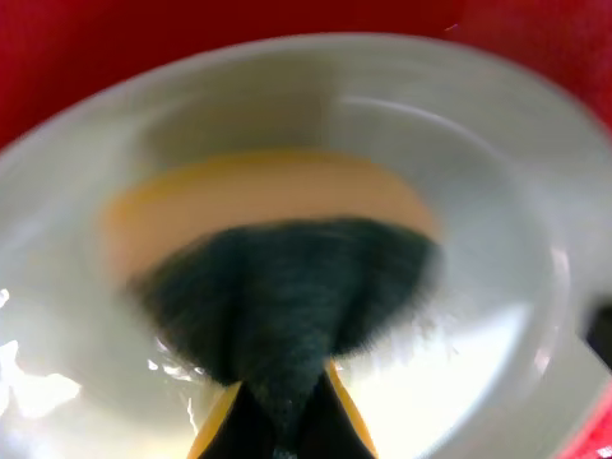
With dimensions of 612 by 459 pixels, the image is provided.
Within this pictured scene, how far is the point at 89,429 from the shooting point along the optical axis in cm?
10.6

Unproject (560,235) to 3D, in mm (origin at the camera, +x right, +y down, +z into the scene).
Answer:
(74, 2, 123)

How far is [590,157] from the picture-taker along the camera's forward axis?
115 mm

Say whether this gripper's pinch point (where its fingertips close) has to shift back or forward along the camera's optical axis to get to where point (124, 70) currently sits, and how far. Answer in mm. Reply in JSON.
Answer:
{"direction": "back", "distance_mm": 21}

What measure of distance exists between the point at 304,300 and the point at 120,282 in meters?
0.043

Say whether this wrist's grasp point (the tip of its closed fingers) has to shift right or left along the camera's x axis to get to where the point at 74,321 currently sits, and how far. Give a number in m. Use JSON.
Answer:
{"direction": "left", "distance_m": 0.049}

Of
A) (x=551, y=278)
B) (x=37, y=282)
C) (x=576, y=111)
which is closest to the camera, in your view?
(x=37, y=282)

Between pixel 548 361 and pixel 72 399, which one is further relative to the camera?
pixel 548 361

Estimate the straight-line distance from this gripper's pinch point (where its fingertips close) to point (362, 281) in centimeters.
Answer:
3.1

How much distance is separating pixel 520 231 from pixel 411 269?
3.4 cm

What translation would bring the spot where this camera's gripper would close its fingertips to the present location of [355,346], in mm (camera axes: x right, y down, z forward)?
(18, -1, 23)

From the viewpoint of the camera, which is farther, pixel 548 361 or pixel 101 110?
pixel 548 361

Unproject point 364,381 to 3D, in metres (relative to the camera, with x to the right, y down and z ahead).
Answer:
(0.018, 0.046, 0.126)

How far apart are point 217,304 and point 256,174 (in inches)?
1.28

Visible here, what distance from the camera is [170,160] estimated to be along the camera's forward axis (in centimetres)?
8.5

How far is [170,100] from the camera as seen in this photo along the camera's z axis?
78mm

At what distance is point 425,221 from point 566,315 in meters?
0.070

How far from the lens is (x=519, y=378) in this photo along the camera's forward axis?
0.143 metres

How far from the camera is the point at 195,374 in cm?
10.7

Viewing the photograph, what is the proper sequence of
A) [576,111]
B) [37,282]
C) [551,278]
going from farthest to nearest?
[551,278]
[576,111]
[37,282]

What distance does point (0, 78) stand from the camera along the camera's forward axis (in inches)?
2.74

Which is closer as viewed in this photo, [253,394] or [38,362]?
[253,394]

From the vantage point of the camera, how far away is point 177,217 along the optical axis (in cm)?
8.9

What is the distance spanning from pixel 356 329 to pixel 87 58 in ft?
0.293

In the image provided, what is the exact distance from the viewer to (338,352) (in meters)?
0.115

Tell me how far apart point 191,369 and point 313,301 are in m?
0.036

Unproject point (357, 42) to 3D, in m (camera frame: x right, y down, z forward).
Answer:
(0.010, -0.038, 0.084)
